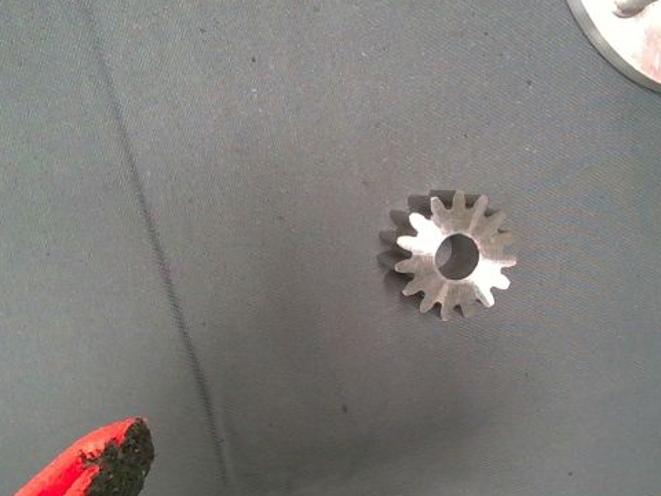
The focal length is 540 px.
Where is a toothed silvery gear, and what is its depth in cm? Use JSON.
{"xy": [460, 280], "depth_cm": 16.8}
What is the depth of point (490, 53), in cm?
17.7
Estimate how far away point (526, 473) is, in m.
0.216
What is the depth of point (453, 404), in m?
0.202
